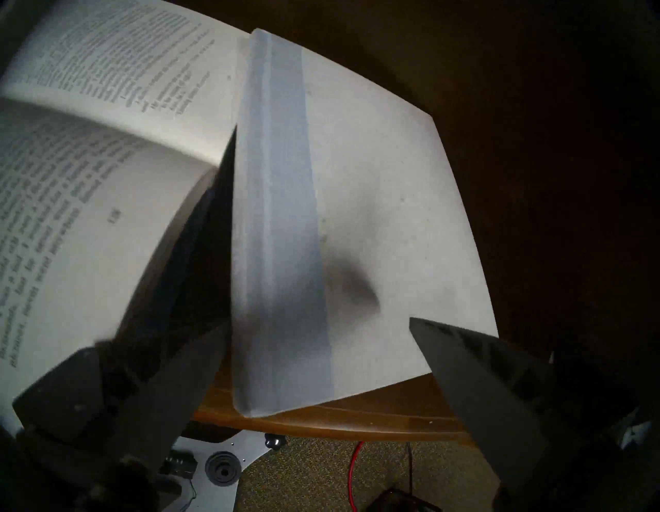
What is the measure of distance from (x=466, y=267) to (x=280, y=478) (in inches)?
36.37

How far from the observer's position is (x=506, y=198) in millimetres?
310

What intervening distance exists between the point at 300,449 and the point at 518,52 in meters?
1.060

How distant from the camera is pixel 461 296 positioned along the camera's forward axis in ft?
0.588

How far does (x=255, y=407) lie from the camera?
0.292ft

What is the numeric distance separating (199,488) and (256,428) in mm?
744

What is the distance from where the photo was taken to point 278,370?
0.095 meters

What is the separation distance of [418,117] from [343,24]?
0.110 m

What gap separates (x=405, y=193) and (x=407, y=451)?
3.802ft

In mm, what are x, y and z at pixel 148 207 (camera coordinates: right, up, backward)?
(-69, 18, -92)

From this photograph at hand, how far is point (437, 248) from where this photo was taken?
0.588 feet

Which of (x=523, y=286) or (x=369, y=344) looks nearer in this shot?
(x=369, y=344)

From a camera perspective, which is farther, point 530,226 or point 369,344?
point 530,226

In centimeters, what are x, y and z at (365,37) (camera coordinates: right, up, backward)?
(3.6, 19.4, -19.9)

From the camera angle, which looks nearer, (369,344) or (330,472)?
(369,344)

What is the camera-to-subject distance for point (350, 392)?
10.9 cm

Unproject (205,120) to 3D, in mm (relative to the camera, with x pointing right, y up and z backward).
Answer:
(-67, 75, -131)

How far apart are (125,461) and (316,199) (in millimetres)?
117

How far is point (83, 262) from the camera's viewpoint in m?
0.072

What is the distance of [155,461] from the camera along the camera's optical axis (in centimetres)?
5.4

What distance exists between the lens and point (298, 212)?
0.115m

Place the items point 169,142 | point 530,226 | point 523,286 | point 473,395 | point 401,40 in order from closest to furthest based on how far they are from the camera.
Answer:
point 473,395 < point 169,142 < point 401,40 < point 523,286 < point 530,226

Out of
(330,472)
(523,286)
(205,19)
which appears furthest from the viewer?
(330,472)
